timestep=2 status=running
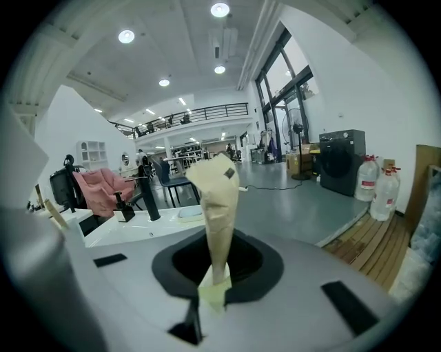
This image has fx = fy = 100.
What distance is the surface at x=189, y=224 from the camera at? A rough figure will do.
In this image, the depth of the surface at x=189, y=224 is roughly 1 foot.
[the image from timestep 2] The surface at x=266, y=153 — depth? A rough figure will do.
The surface at x=266, y=153 lies at roughly 14 feet from the camera.
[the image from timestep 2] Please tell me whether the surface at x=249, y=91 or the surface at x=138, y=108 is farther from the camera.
Seen from the camera, of the surface at x=249, y=91 and the surface at x=138, y=108 the further one is the surface at x=138, y=108.
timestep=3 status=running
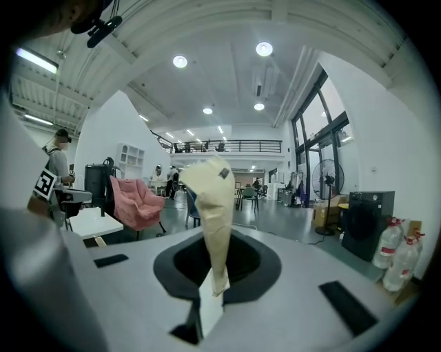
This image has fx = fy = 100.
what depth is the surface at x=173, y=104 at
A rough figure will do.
From the lens, the surface at x=173, y=104 is about 18 feet away.
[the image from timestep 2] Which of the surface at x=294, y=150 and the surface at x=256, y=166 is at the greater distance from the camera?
Of the surface at x=294, y=150 and the surface at x=256, y=166, the more distant from the viewpoint is the surface at x=256, y=166.
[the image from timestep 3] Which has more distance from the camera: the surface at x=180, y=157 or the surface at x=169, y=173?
Between the surface at x=169, y=173 and the surface at x=180, y=157, the greater distance from the camera belongs to the surface at x=180, y=157.
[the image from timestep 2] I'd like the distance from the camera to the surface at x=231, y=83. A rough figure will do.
Judging by eye, the surface at x=231, y=83 is 16 feet from the camera.
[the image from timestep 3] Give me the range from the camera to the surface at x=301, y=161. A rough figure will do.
The z-distance from the camera to the surface at x=301, y=161 is 13 feet.
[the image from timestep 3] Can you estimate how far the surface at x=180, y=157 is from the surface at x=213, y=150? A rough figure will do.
Measured point to point, the surface at x=213, y=150 and the surface at x=180, y=157 are 8 feet apart.
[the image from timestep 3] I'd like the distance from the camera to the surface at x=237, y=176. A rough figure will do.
The surface at x=237, y=176 is at a depth of 24 feet.
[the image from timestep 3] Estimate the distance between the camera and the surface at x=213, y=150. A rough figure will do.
Measured from the camera, the surface at x=213, y=150 is 22 feet away.
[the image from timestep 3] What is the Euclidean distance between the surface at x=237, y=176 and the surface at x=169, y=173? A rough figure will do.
In the real scene, the surface at x=237, y=176 and the surface at x=169, y=173 are separated by 15 feet, point to point.
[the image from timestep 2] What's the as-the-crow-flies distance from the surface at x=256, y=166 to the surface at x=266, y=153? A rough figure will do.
The segment joining the surface at x=256, y=166 and the surface at x=266, y=153 has a length of 3 feet.
